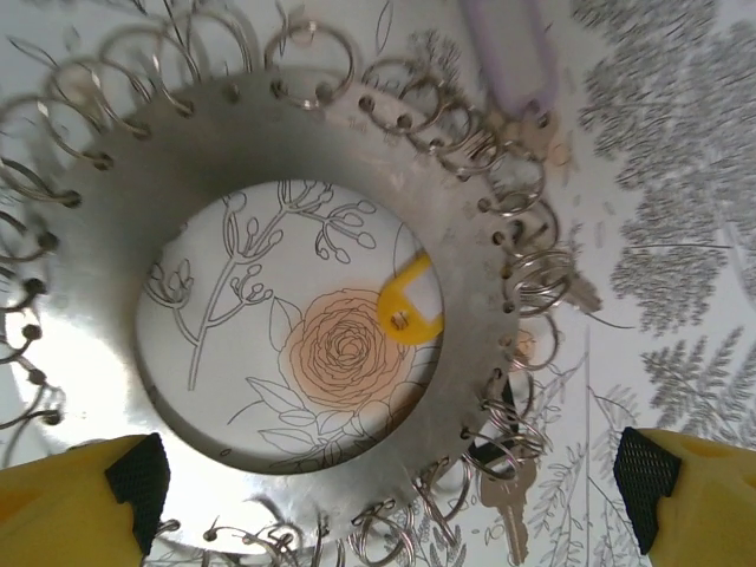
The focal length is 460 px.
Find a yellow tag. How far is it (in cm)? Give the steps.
Pixel: (403, 321)
Edge pixels: (401, 273), (416, 344)
Span in pixels = √((416 − 401)² + (344 − 273)²) = 73 px
True span ≈ 2.3 cm
Distance = focal length × true span / span in pixels = 460 × 2.3 / 73 = 14.5 cm
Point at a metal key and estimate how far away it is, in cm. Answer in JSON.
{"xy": [502, 495], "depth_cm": 17.1}
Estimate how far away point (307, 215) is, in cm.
12.9
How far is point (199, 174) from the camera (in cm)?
11.6
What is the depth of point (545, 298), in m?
0.160
